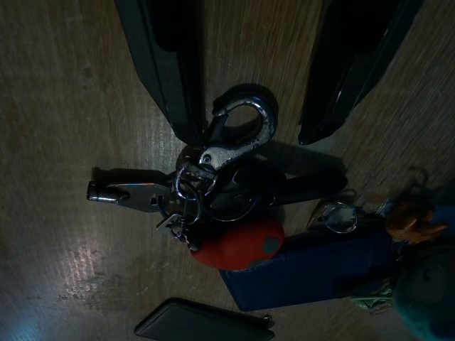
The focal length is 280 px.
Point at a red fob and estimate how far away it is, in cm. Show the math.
Location: (250, 243)
Opposite edges: (206, 264), (282, 226)
Size in the image = sqrt((282 - 206)**2 + (264 - 226)**2) = 85 px
Physical size ~ 4.4 cm
Distance = focal length * physical size / size in the image = 280 * 4.4 / 85 = 14.5 cm
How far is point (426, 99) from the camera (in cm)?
11.6
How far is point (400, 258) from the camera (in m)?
0.175
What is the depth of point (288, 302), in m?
0.207
